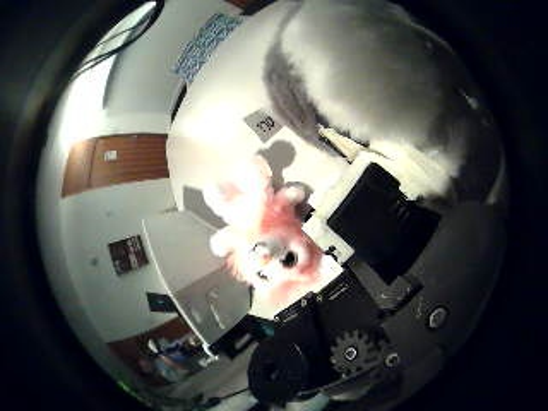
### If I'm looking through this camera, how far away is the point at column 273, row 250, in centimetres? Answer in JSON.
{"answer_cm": 11.3}

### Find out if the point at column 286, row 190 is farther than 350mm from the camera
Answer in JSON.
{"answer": false}

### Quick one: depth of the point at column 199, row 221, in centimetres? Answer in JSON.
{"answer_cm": 33.4}

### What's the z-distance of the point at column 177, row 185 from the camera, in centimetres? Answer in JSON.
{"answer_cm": 45.8}

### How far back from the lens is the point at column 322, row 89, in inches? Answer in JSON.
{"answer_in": 5.1}

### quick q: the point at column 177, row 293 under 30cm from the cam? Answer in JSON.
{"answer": true}

